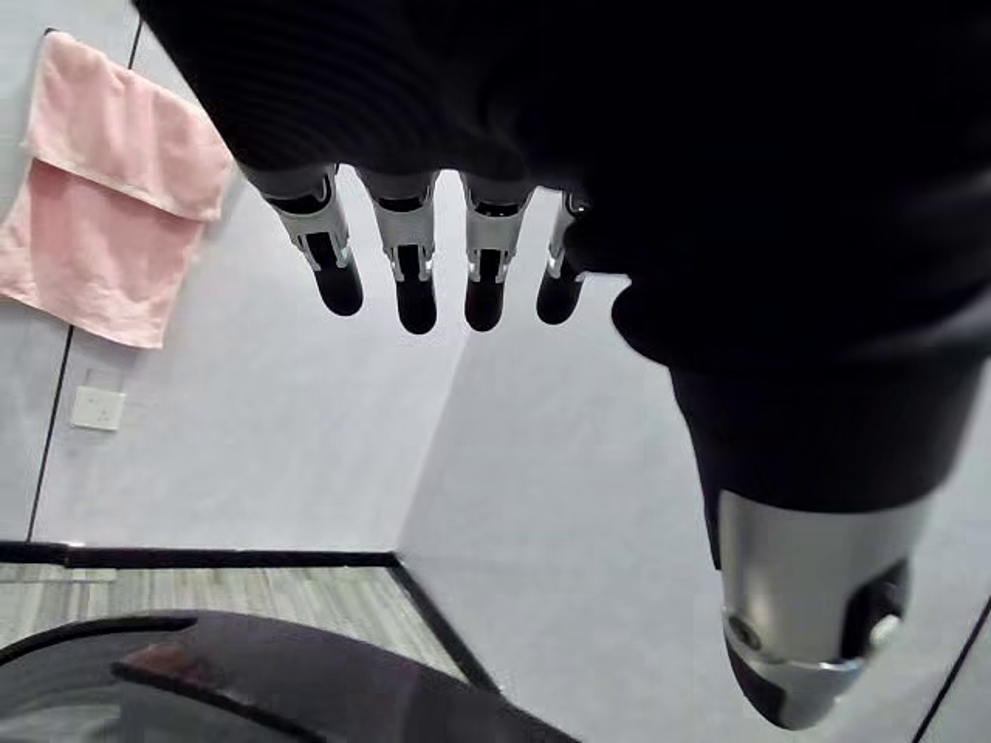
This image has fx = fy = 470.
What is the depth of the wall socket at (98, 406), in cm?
94.0
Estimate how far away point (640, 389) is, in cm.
96.3
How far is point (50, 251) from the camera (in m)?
0.81
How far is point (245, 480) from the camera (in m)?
1.11
